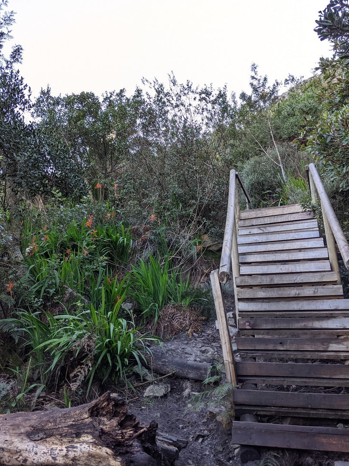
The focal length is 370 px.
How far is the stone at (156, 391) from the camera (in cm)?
409.4
